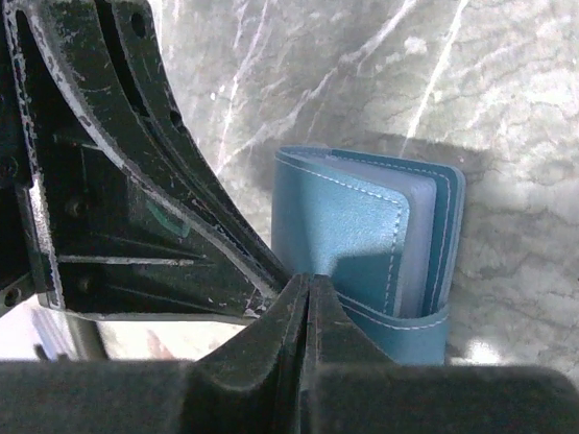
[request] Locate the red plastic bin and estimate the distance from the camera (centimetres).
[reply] Can't see any red plastic bin.
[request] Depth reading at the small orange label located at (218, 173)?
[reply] Small orange label not visible.
[request] Locate the holder and estimate the distance from the camera (centimetres).
[reply] (353, 235), 13.8 cm
